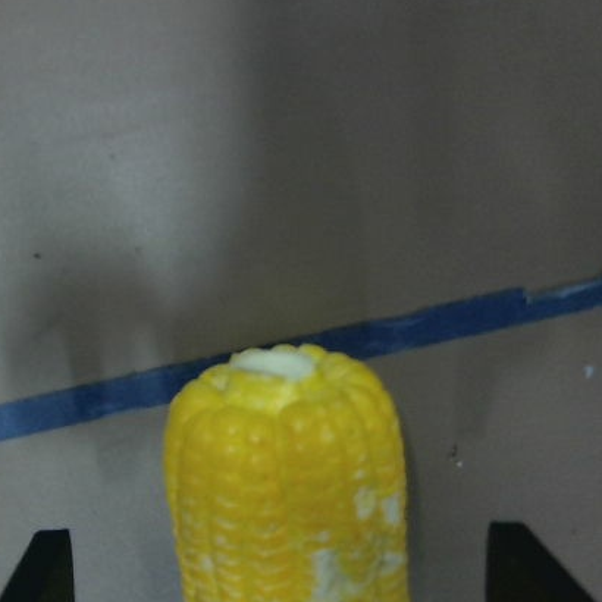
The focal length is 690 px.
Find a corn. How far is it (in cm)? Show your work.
Location: (287, 476)
Edges: (168, 501), (405, 495)
Size in the image = √((405 - 168)² + (501 - 495)²) = 237 px
True size ≈ 5.3 cm
Depth = focal length · true size / size in the image = 690 · 5.3 / 237 = 15.4 cm
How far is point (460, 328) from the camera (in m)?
0.177
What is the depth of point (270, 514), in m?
0.143
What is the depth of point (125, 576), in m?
0.198
